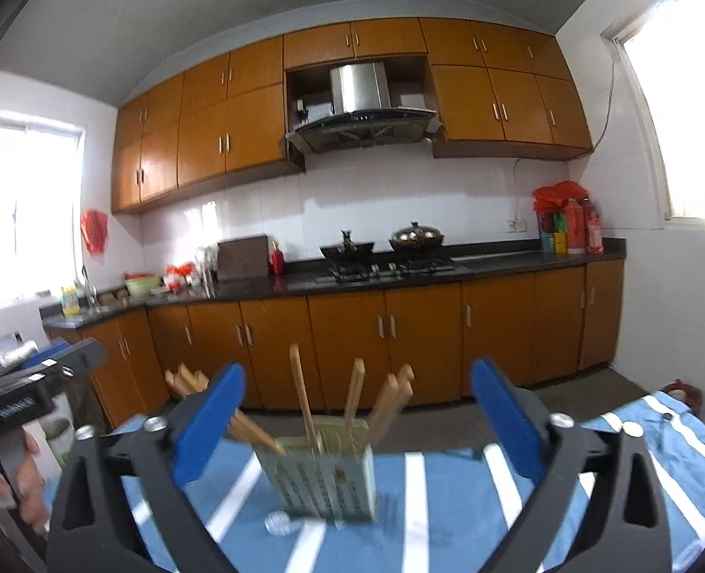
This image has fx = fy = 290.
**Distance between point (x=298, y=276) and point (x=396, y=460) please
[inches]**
I'd say 58.7 inches.

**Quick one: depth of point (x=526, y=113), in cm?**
That's 132.0 centimeters.

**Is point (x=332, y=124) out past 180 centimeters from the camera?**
No

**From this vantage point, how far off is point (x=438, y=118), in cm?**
142.4 centimeters, roughly.

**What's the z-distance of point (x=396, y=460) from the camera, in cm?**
I'd say 40.8 centimeters.

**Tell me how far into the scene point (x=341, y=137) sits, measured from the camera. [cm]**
Looks like 160.7 centimeters.

